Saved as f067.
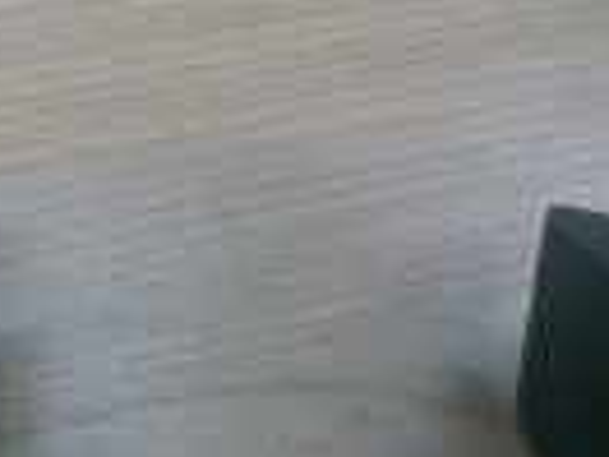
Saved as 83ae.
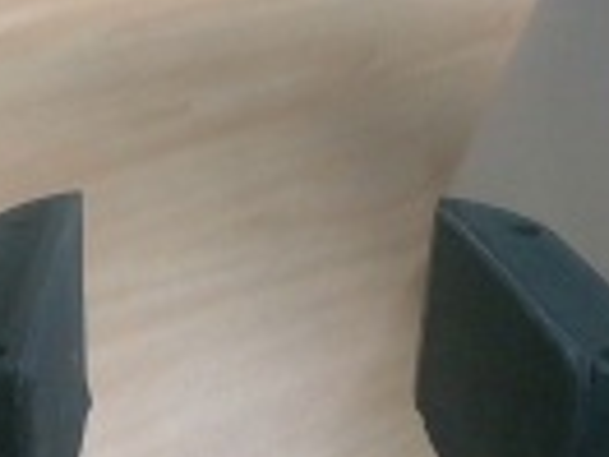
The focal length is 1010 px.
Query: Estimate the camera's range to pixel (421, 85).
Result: approximately 41 cm
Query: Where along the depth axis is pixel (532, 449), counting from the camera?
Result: approximately 9 cm
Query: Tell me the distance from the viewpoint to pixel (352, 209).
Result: approximately 34 cm
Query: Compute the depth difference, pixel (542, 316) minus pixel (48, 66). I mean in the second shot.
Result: approximately -27 cm
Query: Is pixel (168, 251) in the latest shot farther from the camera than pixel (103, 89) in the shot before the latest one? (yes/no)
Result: yes
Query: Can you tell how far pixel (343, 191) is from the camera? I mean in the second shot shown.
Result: approximately 35 cm
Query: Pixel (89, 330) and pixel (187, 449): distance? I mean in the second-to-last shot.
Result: approximately 2 cm
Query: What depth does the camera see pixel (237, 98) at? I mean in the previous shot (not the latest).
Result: approximately 13 cm
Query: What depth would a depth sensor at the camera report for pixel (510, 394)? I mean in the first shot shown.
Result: approximately 11 cm
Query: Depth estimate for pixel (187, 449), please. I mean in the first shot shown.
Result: approximately 11 cm
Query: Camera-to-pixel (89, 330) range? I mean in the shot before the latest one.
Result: approximately 11 cm
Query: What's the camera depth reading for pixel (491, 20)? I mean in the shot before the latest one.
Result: approximately 14 cm
